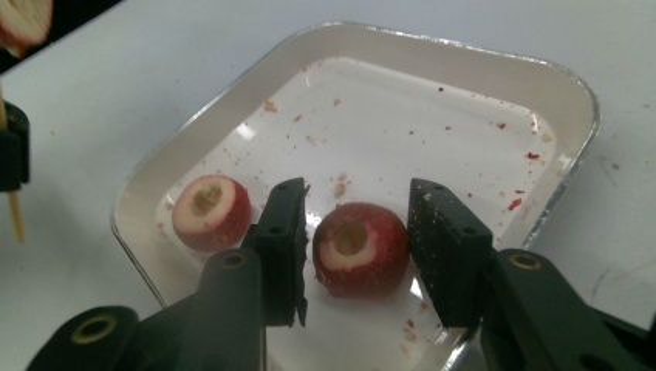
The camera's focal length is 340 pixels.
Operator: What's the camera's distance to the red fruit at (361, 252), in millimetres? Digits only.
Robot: 87
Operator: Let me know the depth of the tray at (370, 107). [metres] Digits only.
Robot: 0.157
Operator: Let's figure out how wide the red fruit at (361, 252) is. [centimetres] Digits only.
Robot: 2.4
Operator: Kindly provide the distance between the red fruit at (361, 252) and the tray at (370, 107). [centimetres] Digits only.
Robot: 8.9
